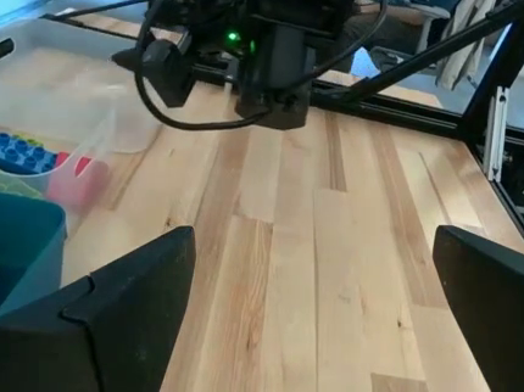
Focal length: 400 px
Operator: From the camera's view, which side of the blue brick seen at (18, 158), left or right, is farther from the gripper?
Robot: Left.
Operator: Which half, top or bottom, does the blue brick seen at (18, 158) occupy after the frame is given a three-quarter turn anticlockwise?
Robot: Top.
